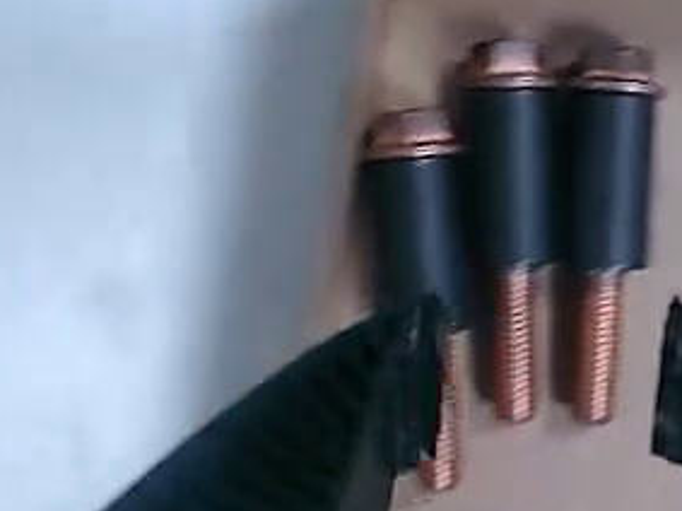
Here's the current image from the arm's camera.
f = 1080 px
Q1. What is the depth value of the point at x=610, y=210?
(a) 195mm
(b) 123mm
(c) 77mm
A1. a

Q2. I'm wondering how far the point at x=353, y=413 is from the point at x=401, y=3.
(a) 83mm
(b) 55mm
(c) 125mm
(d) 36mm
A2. c

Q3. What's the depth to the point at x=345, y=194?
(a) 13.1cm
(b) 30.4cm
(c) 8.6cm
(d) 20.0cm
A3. d

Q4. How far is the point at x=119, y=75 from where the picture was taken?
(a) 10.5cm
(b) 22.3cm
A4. b

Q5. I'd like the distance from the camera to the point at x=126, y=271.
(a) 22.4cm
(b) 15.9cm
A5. a

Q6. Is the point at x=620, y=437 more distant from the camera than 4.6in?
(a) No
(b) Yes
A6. b

